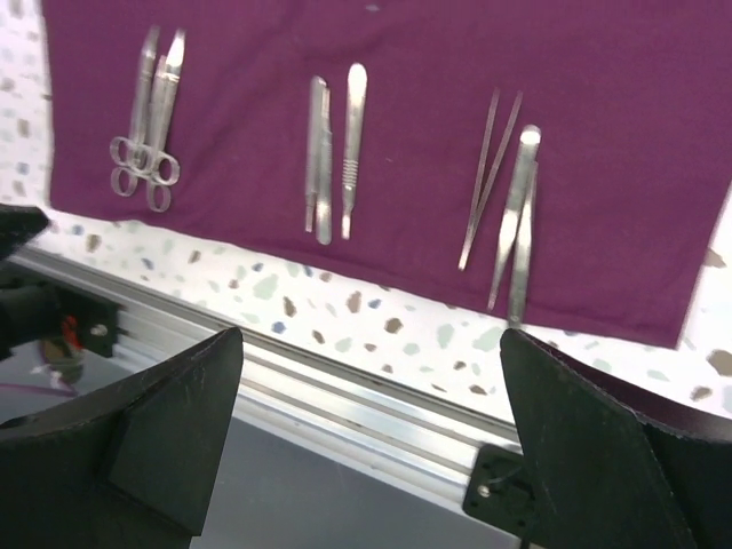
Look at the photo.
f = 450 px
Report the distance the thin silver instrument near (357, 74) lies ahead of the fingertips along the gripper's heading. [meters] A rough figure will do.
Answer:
0.26 m
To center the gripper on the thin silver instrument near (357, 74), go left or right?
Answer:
Left
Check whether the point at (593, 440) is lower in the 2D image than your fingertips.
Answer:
Yes
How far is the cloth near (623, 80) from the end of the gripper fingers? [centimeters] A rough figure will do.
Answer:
25 cm
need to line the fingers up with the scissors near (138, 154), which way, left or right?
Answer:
Left
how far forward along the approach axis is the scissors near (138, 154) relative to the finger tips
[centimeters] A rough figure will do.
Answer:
29 cm
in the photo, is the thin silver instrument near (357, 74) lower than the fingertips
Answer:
No
